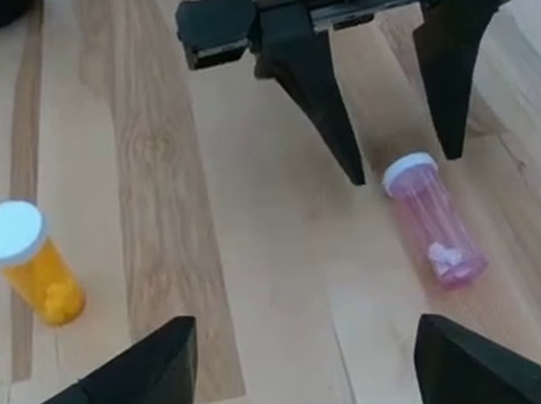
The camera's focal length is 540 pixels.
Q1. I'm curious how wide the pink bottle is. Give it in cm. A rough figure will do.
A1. About 3 centimeters.

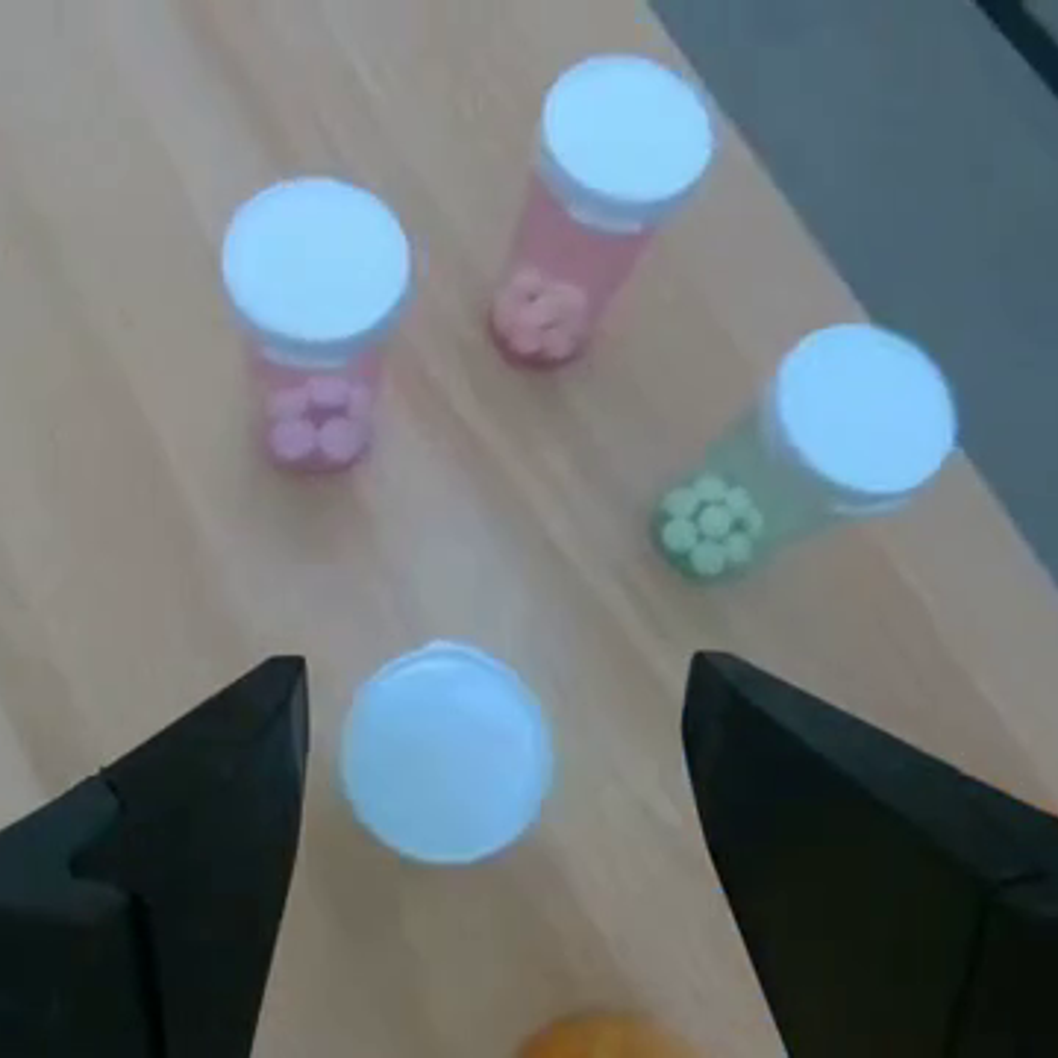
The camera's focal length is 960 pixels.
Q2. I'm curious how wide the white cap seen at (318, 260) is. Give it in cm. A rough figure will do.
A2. About 3 centimeters.

